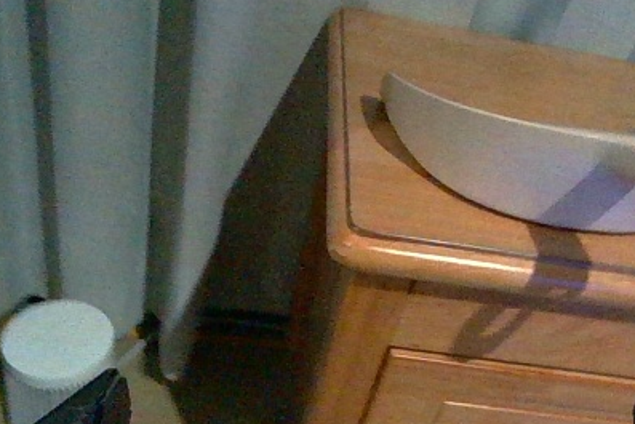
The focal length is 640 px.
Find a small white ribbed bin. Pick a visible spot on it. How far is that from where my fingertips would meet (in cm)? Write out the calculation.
Where the fingertips would meet: at (379, 399), depth ≈ 10.2 cm
Small white ribbed bin: at (59, 343), depth ≈ 70.0 cm
Forward = object depth - fingertip depth = 70.0 - 10.2 = 59.8 cm
Right of the fingertips ≈ -29.9 cm
Down from the fingertips ≈ 6.5 cm
Total distance = sqrt(forward^2 + right^2 + down^2) = sqrt(59.8^2 + (-29.9)^2 + 6.5^2) = 67.2 cm
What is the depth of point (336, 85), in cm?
52.8
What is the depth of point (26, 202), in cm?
75.6
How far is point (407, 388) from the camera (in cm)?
44.0
